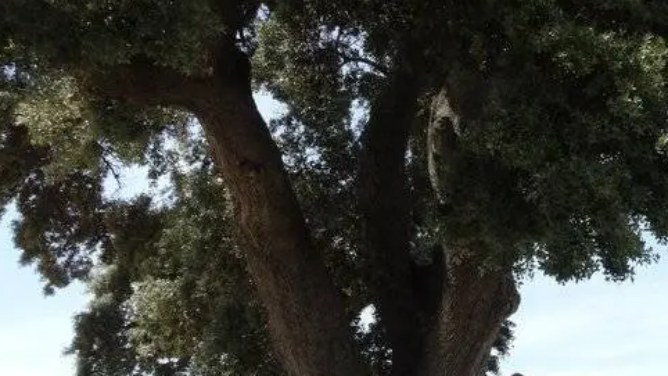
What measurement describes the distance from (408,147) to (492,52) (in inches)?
188

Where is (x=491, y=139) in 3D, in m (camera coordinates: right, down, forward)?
(1.50, -0.46, 9.41)

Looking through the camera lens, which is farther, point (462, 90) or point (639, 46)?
point (462, 90)

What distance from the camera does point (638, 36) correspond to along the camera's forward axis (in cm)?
902

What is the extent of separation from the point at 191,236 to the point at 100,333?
5.31 m

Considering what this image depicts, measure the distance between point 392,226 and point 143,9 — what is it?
5075mm

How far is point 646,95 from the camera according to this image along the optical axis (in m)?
8.74

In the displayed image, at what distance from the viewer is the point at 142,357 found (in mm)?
17546

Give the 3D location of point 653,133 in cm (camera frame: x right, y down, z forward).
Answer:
(291, -49, 889)

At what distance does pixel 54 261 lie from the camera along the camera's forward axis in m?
18.4

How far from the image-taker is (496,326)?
11737 mm

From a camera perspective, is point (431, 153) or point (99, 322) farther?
point (99, 322)

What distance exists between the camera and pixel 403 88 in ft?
42.8

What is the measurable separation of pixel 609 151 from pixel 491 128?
1133 millimetres

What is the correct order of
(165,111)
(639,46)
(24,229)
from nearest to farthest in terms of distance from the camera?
(639,46), (165,111), (24,229)

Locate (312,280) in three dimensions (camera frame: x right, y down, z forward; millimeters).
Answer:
(-230, 1041, 11429)

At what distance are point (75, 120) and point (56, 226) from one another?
6186 mm

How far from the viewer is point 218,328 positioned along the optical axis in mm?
13982

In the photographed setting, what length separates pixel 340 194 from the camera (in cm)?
1466

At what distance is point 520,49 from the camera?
30.7ft

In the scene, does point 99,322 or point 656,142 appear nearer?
point 656,142

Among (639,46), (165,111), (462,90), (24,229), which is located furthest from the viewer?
(24,229)

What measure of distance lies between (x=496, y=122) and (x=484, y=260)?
56.6 inches
